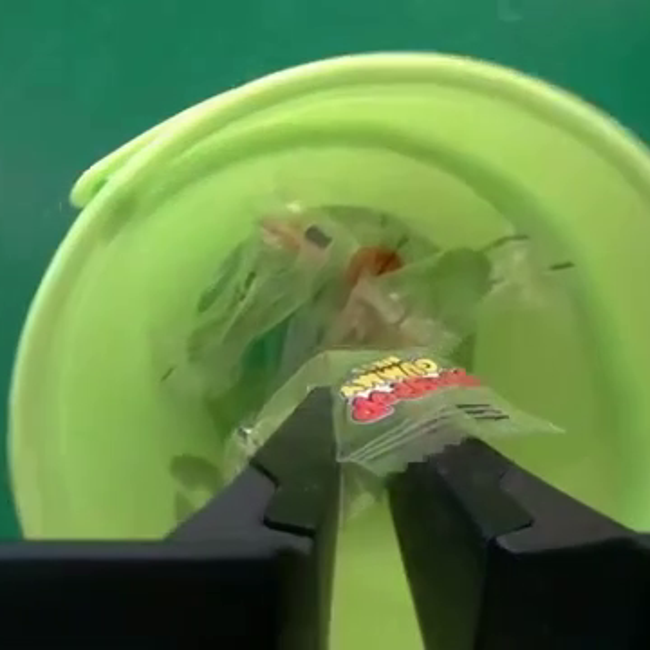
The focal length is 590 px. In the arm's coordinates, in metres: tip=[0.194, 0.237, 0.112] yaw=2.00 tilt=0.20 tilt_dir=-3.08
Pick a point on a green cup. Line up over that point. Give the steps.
Green cup: at (432, 138)
Going straight down, the gripper lands at: (323, 318)
Gap right in the picture ≈ 0.020 m
Gap up in the picture ≈ 0.057 m
Picture right, in the arm's axes = (cos(yaw), sin(yaw)) = (cos(2.00), sin(2.00)) = (-0.416, 0.909)
Picture up, in the arm's axes = (-sin(yaw), cos(yaw)) = (-0.909, -0.416)
Move = gap right · picture right + gap up · picture up = 0.020 · (-0.416, 0.909) + 0.057 · (-0.909, -0.416) = (-0.060, -0.006) m
Target = tip + move = (0.194, 0.237) + (-0.060, -0.006) = (0.134, 0.231) m
Length of the move = √((-0.060)² + (-0.006)²) = 0.060 m
Lined up before the move (within 0.02 m)? 0.060 ≥ 0.02, so no
